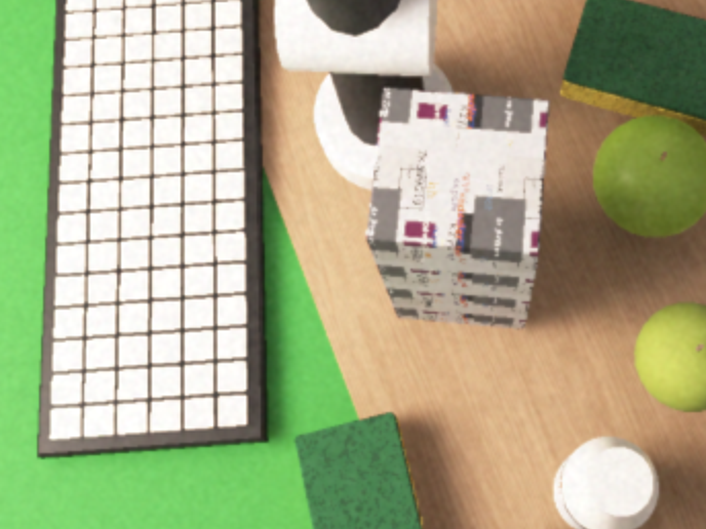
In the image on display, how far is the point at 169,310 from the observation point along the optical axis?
700 mm

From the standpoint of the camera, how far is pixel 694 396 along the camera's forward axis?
628mm

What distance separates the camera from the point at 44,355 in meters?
0.705

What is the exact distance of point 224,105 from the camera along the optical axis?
725mm

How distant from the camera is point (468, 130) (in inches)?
20.32

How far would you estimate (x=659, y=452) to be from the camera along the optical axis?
0.668 m

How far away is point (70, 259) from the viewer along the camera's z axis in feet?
2.340

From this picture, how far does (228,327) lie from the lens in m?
0.697
